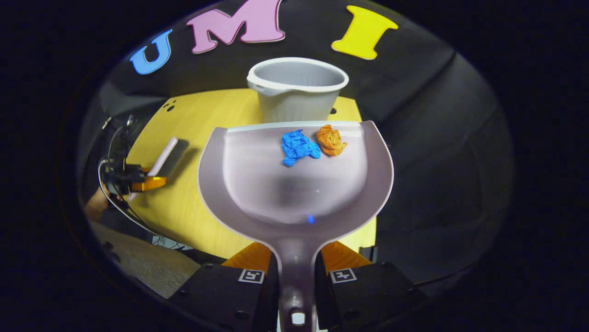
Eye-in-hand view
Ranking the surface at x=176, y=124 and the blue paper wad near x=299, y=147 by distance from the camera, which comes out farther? The surface at x=176, y=124.
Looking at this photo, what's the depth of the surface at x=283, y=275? ~79 mm.
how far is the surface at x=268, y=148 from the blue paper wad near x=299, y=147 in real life ~40 mm.
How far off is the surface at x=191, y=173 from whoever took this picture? ~385 mm.
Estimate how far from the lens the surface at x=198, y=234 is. ~318 mm.
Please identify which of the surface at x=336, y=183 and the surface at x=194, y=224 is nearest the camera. The surface at x=336, y=183.
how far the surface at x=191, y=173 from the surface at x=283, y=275 ~450 mm.
